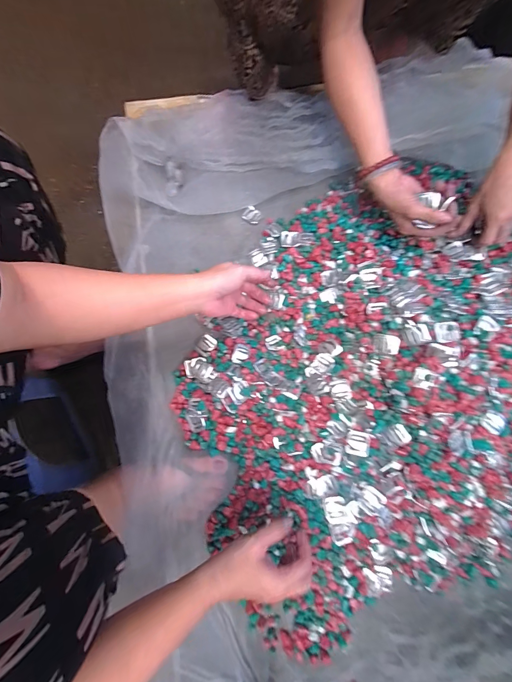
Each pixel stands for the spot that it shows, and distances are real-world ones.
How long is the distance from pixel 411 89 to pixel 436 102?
0.172ft

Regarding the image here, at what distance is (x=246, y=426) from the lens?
0.49m

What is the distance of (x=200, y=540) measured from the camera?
18.36 inches

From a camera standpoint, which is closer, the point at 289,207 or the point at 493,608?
the point at 493,608

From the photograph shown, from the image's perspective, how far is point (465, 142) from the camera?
57.7 centimetres

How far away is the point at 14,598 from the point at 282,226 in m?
0.60

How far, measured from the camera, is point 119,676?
275 mm

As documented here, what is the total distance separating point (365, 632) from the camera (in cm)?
44.8

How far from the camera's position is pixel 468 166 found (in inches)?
24.12

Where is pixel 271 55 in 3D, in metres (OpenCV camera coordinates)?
(0.028, -0.520, 0.562)

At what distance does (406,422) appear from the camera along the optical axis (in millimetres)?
457

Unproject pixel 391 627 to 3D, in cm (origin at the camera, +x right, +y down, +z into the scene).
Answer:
(19.0, 40.3, 43.3)

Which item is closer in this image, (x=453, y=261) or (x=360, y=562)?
(x=360, y=562)

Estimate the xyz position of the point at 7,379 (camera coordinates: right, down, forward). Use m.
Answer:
(-0.327, 0.051, 0.405)

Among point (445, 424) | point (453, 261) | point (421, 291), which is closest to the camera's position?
point (445, 424)

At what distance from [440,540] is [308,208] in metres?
0.60

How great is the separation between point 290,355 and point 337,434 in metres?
0.15

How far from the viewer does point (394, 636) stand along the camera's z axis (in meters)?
0.42

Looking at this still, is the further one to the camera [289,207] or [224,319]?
[289,207]

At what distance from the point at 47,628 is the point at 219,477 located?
12.33 inches

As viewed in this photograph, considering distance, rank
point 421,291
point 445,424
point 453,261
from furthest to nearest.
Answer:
point 453,261
point 421,291
point 445,424

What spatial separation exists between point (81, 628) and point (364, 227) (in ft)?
2.11

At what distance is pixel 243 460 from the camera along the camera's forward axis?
0.49 metres
